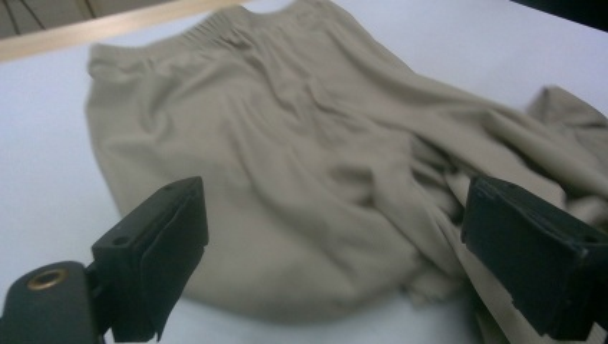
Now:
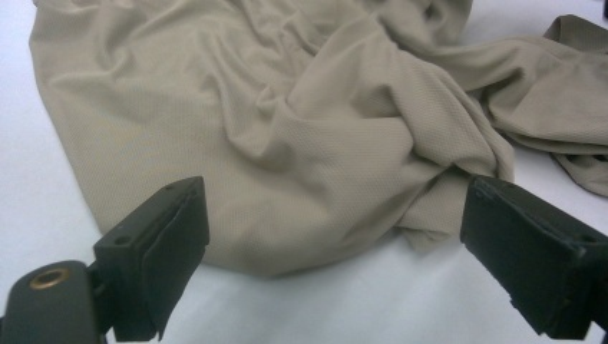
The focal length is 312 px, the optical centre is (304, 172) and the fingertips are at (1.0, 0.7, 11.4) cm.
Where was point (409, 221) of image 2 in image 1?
[413, 284]
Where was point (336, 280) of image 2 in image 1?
[351, 329]
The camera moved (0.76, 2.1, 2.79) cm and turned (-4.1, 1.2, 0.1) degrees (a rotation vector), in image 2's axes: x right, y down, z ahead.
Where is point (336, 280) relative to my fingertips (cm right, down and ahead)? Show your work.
In image 1: (351, 329)
Lens distortion: small
Corrected for the turn = (351, 329) rotated by (4.1, -1.2, -0.1) degrees = (343, 301)
Parallax in y = 301 - 280 = 21 px
Pixels from centre = 301 - 172 = 129 px
Depth = (focal length * move down - pixels from centre * move ahead) / parallax = (312 * 2.1 - 129 * 2.79) / 21 = (655.2 - 359.91) / 21 = 295.29 / 21 = 14.1 cm
Right of the camera = (x - centre x) * depth / focal length = (336 - 304) * 14.1 / 312 = 1.4 cm
Down from the camera = (y - centre y) * depth / focal length = (280 - 172) * 14.1 / 312 = 4.9 cm
From the fingertips = (right, down, depth) - fingertips = (1.4, 4.9, 14.1) - (1.0, 0.7, 11.4) = (0.4, 4.2, 2.7) cm
Between the fingers? no
